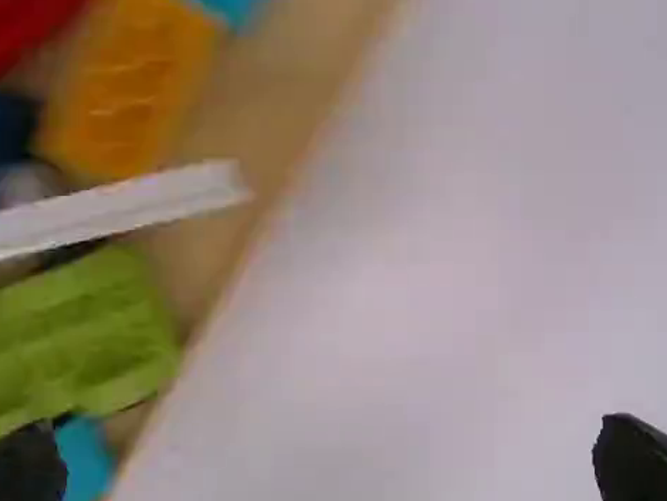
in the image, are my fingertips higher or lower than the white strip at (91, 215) Lower.
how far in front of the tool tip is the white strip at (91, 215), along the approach 9.1 cm.
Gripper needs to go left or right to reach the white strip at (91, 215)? Left.
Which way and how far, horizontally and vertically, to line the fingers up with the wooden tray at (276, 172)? 2.0 cm left, 0.6 cm up.
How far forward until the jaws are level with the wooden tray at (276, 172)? 13.0 cm.
